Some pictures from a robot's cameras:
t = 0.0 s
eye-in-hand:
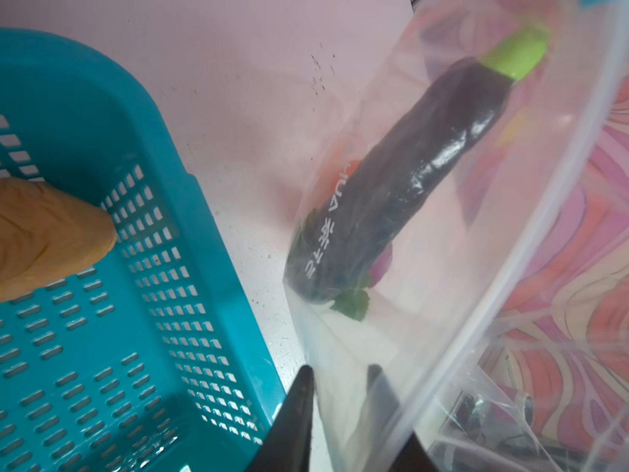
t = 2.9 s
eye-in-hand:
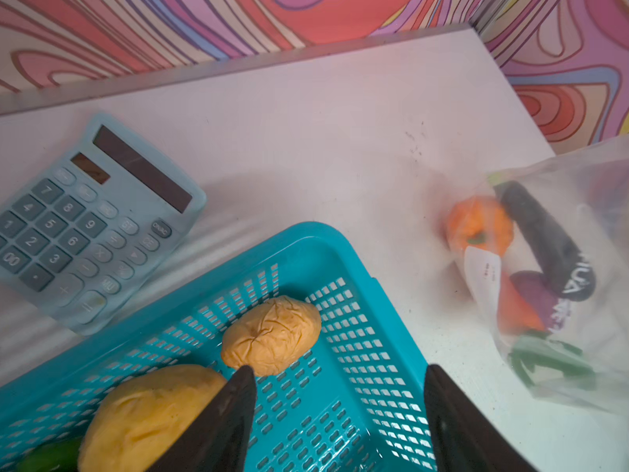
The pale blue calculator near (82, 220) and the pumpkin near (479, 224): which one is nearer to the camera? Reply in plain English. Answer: Looks like the pale blue calculator.
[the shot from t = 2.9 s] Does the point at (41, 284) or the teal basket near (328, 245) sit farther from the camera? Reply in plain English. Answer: Probably the point at (41, 284).
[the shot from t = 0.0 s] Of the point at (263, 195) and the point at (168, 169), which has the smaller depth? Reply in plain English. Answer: The point at (168, 169).
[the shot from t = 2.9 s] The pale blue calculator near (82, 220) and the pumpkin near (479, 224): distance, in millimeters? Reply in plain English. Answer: Roughly 388 millimeters.
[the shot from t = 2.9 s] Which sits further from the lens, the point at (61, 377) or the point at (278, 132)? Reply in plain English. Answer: The point at (278, 132) is the farther one.
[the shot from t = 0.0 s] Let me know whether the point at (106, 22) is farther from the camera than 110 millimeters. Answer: Yes.
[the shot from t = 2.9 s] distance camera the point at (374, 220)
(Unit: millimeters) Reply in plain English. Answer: Roughly 334 millimeters.
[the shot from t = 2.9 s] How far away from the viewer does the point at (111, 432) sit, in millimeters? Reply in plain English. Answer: That's 171 millimeters.
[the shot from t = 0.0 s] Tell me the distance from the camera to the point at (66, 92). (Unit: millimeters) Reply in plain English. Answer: It's roughly 127 millimeters from the lens.
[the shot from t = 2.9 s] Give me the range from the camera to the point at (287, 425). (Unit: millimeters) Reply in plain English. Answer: The camera is 252 millimeters from the point at (287, 425).
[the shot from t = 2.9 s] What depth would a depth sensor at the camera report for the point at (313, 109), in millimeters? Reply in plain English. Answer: Around 360 millimeters.
